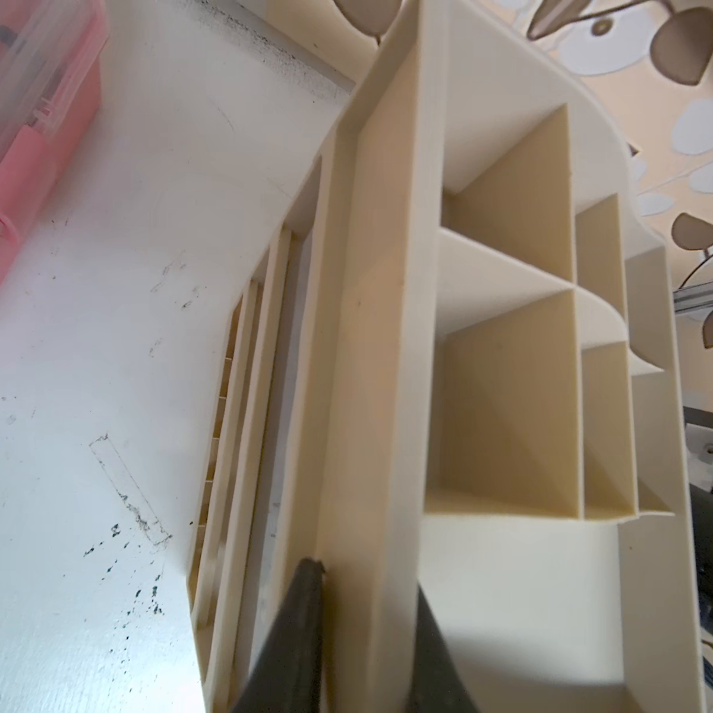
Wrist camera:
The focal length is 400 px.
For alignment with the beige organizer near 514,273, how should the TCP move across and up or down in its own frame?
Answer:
right: 1.9 in / up: 2.2 in
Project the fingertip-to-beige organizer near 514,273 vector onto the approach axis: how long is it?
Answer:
2.2 in
